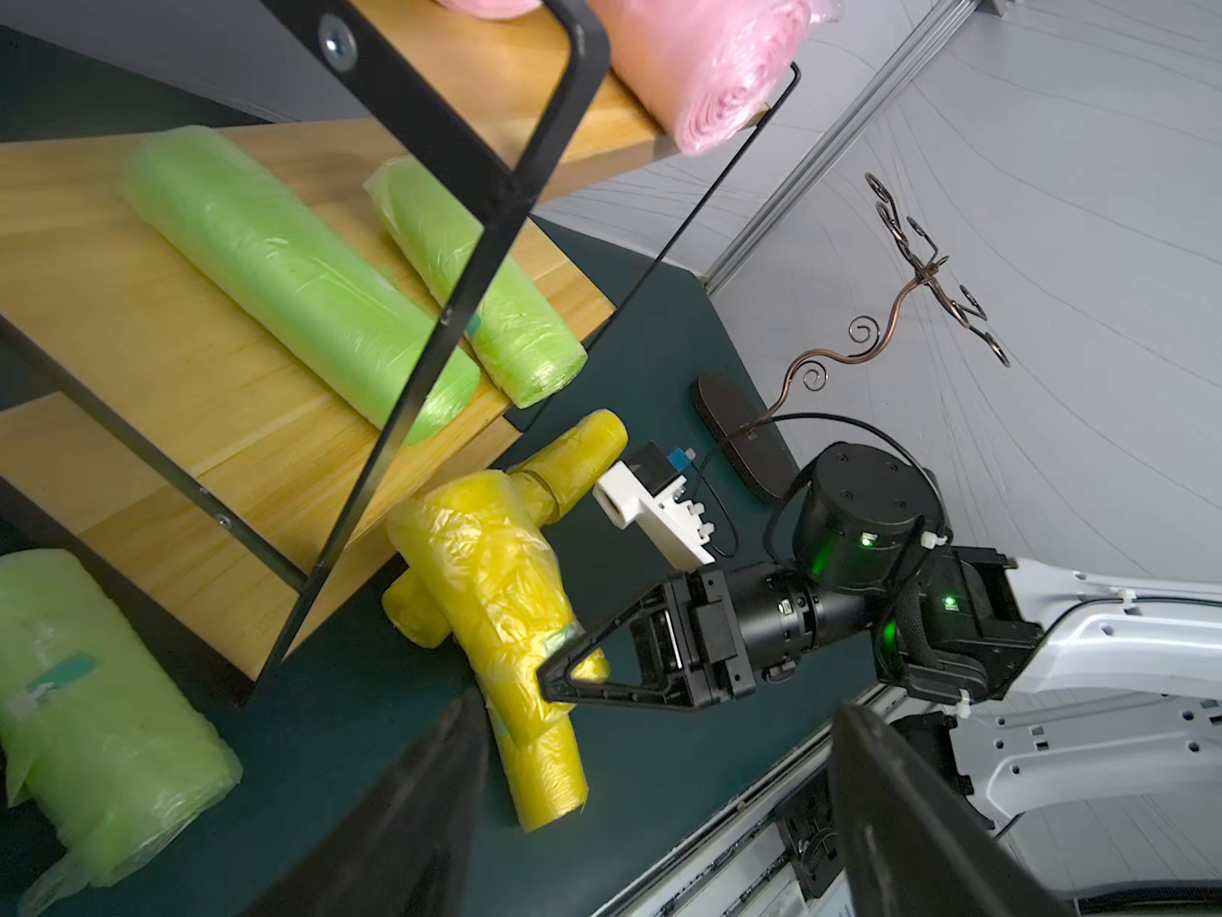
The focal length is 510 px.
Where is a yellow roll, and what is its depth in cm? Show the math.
Position in the image: (543, 766)
Endpoints: (503, 768), (577, 747)
Size in the image = sqrt((577 - 503)**2 + (768 - 747)**2) = 77 px
True size ~ 4.7 cm
Distance = focal length * true size / size in the image = 510 * 4.7 / 77 = 31.1 cm
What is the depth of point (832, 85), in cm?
79.8
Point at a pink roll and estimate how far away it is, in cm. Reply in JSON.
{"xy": [701, 55], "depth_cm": 13.1}
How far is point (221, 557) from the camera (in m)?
0.307
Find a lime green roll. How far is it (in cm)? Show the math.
Position in the image: (202, 192)
Endpoints: (242, 306), (320, 219)
Size in the image = sqrt((320 - 242)**2 + (306 - 219)**2) = 117 px
True size ~ 4.6 cm
Distance = focal length * true size / size in the image = 510 * 4.6 / 117 = 20.1 cm
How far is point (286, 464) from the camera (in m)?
0.202
